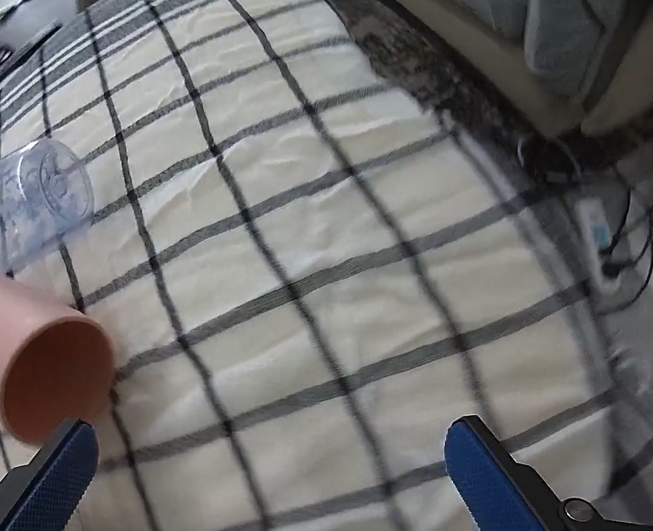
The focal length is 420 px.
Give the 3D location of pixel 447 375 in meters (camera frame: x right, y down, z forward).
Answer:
(0.055, 0.048, 0.178)

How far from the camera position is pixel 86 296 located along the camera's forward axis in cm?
22.0

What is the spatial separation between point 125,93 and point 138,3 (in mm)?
127

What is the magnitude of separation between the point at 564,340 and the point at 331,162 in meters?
0.15

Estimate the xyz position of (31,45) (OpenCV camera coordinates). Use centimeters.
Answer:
(-44.6, -36.7, 47.8)

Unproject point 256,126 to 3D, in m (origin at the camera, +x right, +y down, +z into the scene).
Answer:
(-0.039, -0.082, 0.236)

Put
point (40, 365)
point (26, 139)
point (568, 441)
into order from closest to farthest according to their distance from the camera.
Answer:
point (568, 441) < point (40, 365) < point (26, 139)

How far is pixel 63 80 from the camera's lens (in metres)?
0.29

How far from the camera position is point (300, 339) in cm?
19.3

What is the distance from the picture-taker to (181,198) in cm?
22.9

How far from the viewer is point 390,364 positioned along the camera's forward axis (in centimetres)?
18.4

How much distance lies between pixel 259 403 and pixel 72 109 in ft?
0.89

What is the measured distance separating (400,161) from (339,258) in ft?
0.20

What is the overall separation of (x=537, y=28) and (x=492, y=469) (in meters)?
0.48

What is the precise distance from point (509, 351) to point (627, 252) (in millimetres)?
644

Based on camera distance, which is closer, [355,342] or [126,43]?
[355,342]

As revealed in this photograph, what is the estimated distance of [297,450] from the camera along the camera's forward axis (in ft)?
0.58

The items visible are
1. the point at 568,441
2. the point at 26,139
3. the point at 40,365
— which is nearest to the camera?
the point at 568,441

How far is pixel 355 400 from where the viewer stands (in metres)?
0.18

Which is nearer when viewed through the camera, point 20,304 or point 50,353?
point 20,304

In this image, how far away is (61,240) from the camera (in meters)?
0.23

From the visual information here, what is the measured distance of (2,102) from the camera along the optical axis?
30.7cm
